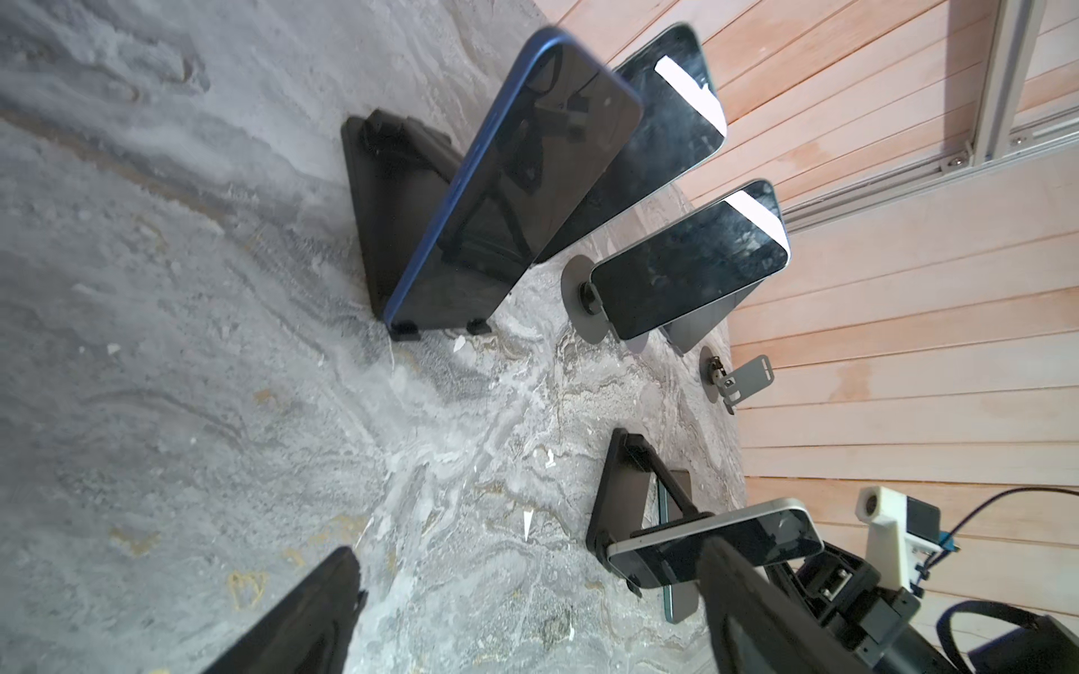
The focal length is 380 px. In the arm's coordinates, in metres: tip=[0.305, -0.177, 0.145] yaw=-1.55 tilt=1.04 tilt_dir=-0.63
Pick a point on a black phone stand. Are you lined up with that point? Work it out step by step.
Black phone stand: pixel (396, 192)
Going straight down, the gripper lands at: (325, 522)
Error right in the image: about 0.013 m
Error up in the image: about 0.177 m
Image right, in the arm's axes = (cos(yaw), sin(yaw)) = (cos(-1.55), sin(-1.55)) = (0.021, -1.000)
Image up, in the arm's axes = (-sin(yaw), cos(yaw)) = (1.000, 0.021)
Move = error right * image right + error up * image up = 0.013 * (0.021, -1.000) + 0.177 * (1.000, 0.021) = (0.177, -0.009) m
Goal = tip + move = (0.305, -0.177) + (0.177, -0.009) = (0.482, -0.186) m
Distance to move = sqrt(0.177^2 + (-0.009)^2) = 0.177 m
Lined up (within 0.02 m)? 0.177 >= 0.02, so no
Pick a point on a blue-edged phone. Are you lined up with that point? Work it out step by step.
Blue-edged phone: pixel (514, 192)
Going straight down, the gripper lands at: (325, 522)
Error right in the image: about 0.022 m
Error up in the image: about 0.129 m
Image right, in the arm's axes = (cos(yaw), sin(yaw)) = (cos(-1.55), sin(-1.55)) = (0.021, -1.000)
Image up, in the arm's axes = (-sin(yaw), cos(yaw)) = (1.000, 0.021)
Move = error right * image right + error up * image up = 0.022 * (0.021, -1.000) + 0.129 * (1.000, 0.021) = (0.129, -0.019) m
Goal = tip + move = (0.305, -0.177) + (0.129, -0.019) = (0.434, -0.196) m
Distance to move = sqrt(0.129^2 + (-0.019)^2) = 0.130 m
Lined up (within 0.02 m)? 0.130 >= 0.02, so no
